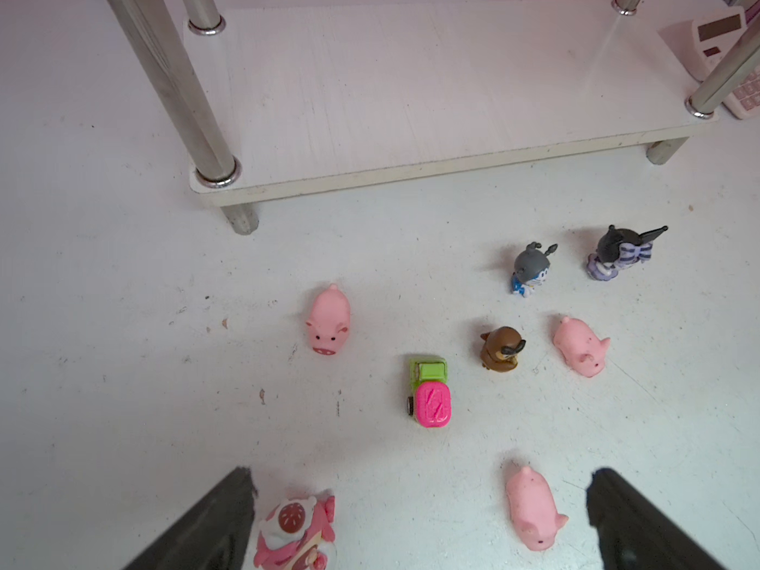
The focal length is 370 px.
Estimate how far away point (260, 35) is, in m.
0.333
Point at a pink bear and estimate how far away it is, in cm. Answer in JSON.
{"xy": [294, 534], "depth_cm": 18.8}
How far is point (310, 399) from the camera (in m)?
0.275
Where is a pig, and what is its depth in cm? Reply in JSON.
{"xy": [534, 509], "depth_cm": 24.3}
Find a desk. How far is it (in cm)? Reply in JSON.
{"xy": [64, 359], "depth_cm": 26.3}
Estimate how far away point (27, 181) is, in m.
0.315
